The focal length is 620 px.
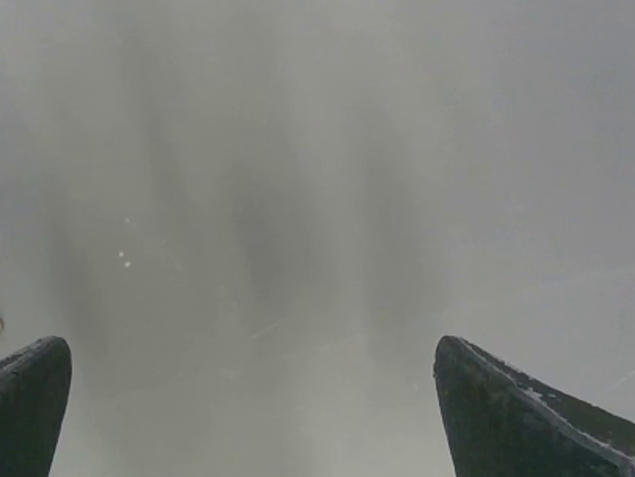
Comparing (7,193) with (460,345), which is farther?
(7,193)

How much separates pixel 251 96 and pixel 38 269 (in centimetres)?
12.4

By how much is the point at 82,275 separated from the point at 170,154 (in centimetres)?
6.7

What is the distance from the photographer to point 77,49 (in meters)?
0.26

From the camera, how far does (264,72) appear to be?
0.25m

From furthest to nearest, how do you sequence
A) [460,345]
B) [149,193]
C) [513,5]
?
[149,193], [513,5], [460,345]

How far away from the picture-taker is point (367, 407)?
0.25 metres

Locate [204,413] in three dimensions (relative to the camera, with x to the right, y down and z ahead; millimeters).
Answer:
(-49, 76, 260)

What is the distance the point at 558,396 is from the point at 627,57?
175 mm

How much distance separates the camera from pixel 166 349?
26.2cm

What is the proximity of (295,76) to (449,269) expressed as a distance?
9.9cm

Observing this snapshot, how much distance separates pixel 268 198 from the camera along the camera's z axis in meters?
0.26

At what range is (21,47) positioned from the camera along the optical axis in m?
0.27

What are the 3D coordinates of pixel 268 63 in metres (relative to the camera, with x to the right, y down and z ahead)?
(-0.020, -0.071, 0.253)

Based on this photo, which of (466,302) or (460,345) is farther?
(466,302)

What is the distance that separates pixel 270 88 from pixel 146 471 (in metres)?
0.17

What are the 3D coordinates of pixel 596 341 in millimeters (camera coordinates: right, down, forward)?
(105, 39, 239)

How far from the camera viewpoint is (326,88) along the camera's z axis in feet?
0.82

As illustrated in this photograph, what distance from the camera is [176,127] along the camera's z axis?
25.9 cm

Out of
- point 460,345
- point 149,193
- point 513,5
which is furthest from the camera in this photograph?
point 149,193

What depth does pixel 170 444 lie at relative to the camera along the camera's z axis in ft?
0.86

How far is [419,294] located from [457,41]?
9.8 centimetres
